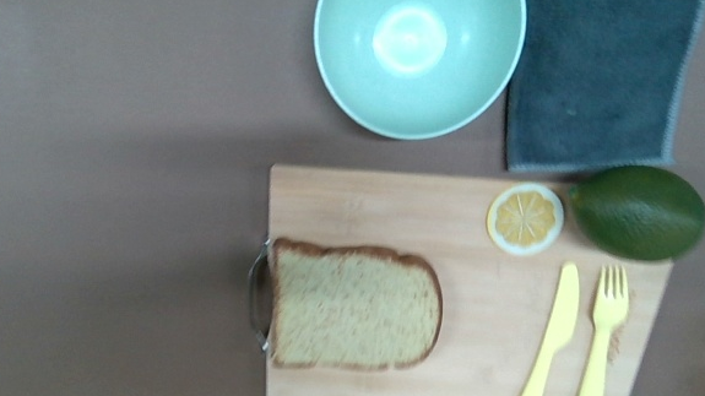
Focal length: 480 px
**Question:** Claim one: the tan bread slice at (x=359, y=308) is longer than the lemon slice at (x=526, y=216). Claim two: the tan bread slice at (x=359, y=308) is shorter than the lemon slice at (x=526, y=216). Which one can be rejected, claim two or claim one?
(1) claim two
(2) claim one
**Answer:** 1

**Question:** The lemon slice at (x=526, y=216) should sit in the middle of the final image. Adding canvas is not allowed, only trimming: which side, left or right?
(1) left
(2) right
**Answer:** 1

**Question:** If only the right half of the picture were kept, would the lemon slice at (x=526, y=216) be cropped out?
(1) no
(2) yes
**Answer:** 1

